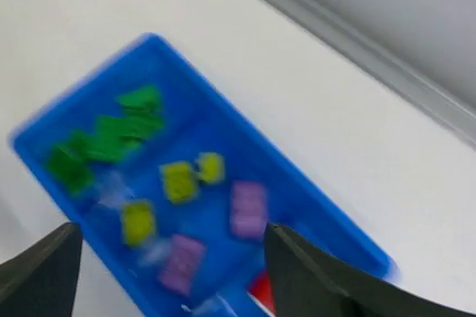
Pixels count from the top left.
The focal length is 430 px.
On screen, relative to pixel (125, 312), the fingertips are higher.
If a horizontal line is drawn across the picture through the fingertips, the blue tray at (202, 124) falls above it.
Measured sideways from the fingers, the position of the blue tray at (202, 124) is 0.03 m to the right.
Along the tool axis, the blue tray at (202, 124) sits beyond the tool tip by 0.30 m.
